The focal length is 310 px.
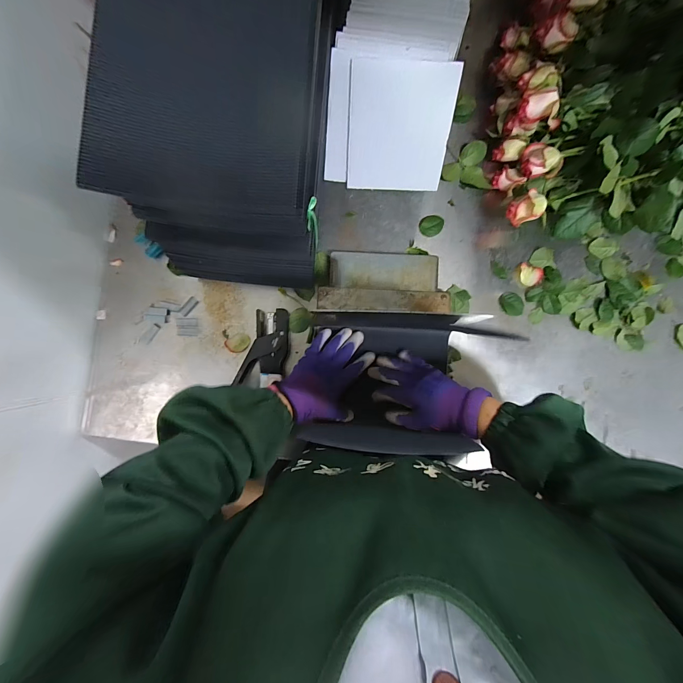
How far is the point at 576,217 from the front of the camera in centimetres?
50.7

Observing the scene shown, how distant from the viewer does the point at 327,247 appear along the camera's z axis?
1.714 ft

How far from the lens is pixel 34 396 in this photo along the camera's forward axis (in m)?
0.416

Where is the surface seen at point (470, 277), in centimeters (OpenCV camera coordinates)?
(22.6, -11.2, 54.0)

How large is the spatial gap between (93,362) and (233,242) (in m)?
0.329

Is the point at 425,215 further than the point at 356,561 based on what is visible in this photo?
Yes

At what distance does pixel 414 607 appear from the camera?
6.41 inches

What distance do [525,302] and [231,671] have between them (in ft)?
1.905

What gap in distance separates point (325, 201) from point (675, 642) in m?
0.572

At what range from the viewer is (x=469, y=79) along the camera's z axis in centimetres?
55.7

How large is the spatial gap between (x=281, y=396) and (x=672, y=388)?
67.3cm

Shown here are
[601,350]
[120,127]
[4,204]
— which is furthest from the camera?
[601,350]

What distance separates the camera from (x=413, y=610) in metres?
0.162

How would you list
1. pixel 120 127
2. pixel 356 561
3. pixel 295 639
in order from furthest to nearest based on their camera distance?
pixel 120 127, pixel 356 561, pixel 295 639

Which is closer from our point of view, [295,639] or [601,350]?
[295,639]

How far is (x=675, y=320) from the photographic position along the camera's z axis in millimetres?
540

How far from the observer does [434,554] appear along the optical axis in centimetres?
16.4

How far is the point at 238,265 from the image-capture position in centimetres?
45.4

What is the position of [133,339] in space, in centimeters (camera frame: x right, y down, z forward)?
(-34.5, -0.3, 51.0)

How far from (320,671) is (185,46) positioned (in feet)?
1.699

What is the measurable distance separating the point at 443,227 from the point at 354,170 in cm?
18.0

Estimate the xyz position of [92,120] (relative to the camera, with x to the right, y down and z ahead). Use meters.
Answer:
(-0.232, -0.206, 0.286)

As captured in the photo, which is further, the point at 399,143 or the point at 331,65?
the point at 399,143
